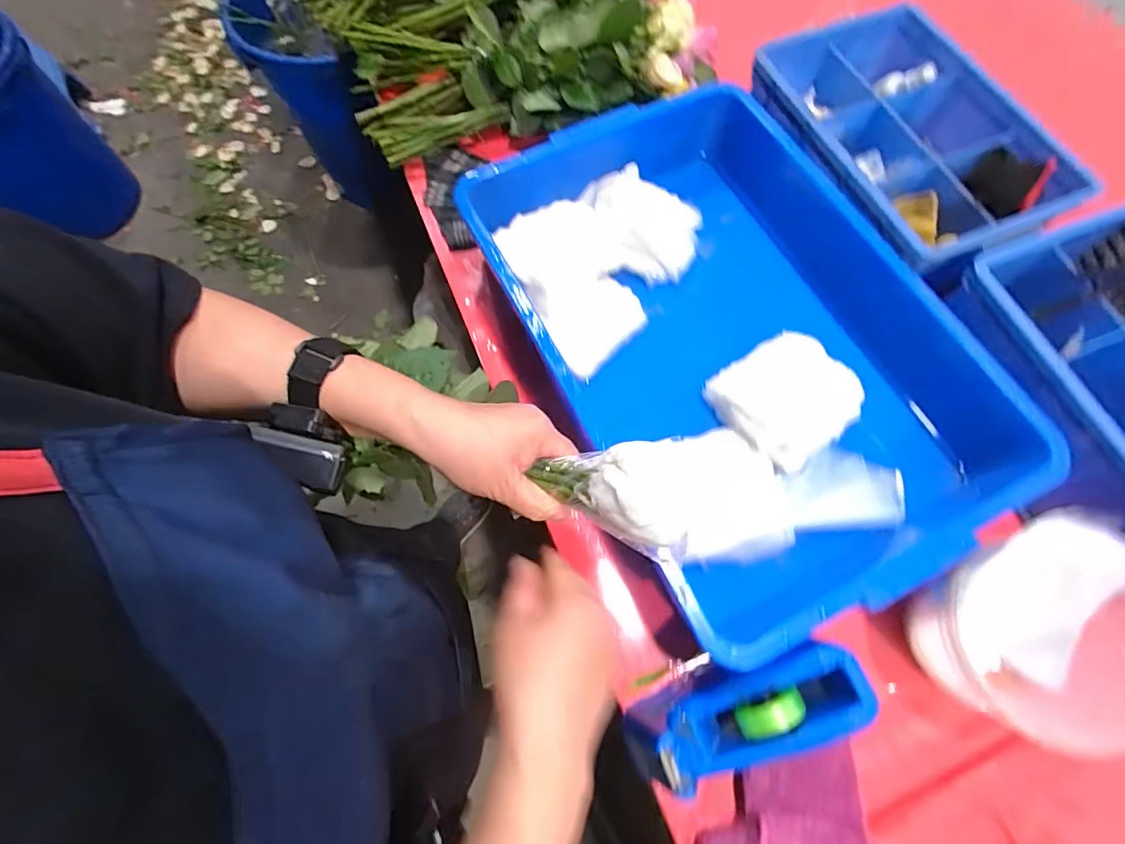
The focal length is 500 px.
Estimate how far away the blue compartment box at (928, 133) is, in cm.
63.3
